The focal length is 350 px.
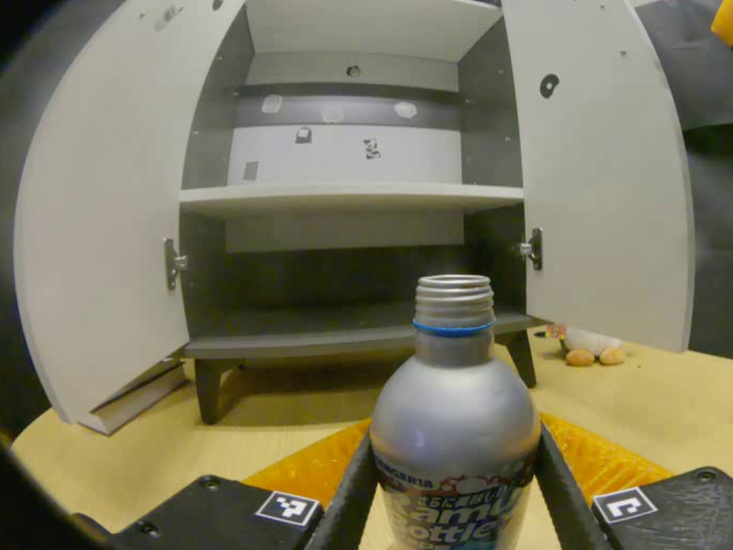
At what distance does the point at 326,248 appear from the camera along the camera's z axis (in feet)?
2.009

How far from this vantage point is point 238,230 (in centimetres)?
58.6

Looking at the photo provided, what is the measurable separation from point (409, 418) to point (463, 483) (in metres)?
0.029

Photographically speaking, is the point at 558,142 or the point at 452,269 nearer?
the point at 558,142

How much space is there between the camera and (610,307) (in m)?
0.271

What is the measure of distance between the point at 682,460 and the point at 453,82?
88.6 centimetres

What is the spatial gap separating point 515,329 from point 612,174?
0.845 feet

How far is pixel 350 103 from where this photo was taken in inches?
24.74

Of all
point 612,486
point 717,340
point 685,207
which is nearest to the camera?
point 612,486

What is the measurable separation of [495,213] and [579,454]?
47.9cm

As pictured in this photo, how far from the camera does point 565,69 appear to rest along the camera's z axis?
0.931 ft

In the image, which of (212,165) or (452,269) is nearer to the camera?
(212,165)

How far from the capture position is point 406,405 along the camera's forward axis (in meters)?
0.097

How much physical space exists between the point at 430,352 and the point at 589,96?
1.186 ft

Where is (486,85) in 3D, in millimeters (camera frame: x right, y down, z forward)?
(198, -404, 509)

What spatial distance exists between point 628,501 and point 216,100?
2.082 ft

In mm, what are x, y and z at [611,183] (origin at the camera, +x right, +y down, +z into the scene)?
(232, -103, 253)

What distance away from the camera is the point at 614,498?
0.053 m

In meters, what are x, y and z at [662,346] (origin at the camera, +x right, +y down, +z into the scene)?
(0.250, 0.076, 0.204)

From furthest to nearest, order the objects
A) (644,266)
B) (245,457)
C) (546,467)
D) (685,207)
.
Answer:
(245,457) > (644,266) > (685,207) > (546,467)

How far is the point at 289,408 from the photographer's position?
45.6 centimetres

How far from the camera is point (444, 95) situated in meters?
0.652
